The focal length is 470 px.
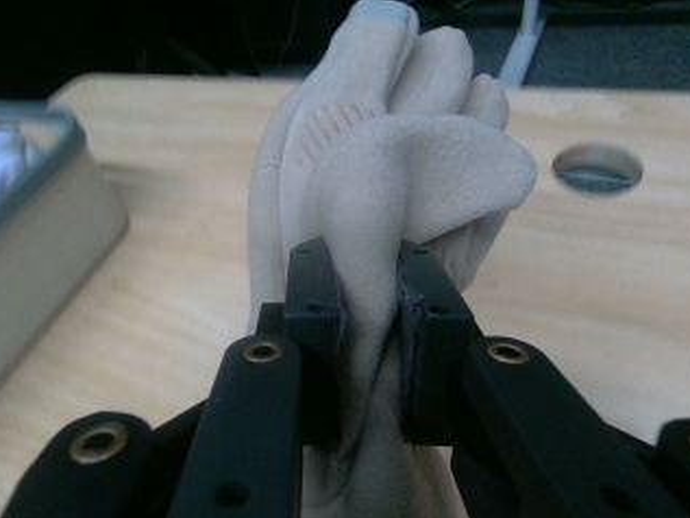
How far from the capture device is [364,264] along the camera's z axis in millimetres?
93

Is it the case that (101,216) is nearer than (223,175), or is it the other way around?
(101,216)

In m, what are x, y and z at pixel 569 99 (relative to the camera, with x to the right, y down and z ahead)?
(0.163, -0.117, 0.358)

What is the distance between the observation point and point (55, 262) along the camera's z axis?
0.289 m

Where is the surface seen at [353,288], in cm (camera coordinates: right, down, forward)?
(0.1, 0.6, 9.1)

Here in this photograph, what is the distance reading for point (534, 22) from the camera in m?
1.486

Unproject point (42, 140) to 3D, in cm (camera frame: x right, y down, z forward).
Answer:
(-21.8, -8.5, 32.3)

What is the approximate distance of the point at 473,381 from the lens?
6.9 centimetres

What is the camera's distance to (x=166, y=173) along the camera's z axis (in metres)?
0.384

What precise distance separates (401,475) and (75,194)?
0.288 meters

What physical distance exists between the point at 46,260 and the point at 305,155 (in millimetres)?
238

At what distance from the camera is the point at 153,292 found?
0.990 ft

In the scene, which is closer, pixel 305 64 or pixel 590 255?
pixel 590 255

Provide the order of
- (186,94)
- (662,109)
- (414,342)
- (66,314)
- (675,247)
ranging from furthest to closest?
(186,94) → (662,109) → (66,314) → (675,247) → (414,342)

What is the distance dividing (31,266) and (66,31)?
3.562 ft

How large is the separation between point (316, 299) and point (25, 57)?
124.0 cm

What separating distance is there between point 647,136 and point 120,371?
14.24 inches

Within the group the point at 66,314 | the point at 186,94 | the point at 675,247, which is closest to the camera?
the point at 675,247

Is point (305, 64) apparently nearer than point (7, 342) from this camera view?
No

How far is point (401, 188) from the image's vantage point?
0.332 feet

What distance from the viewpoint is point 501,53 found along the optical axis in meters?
1.494

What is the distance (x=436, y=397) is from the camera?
0.079 meters

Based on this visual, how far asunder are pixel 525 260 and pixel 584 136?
0.118 m
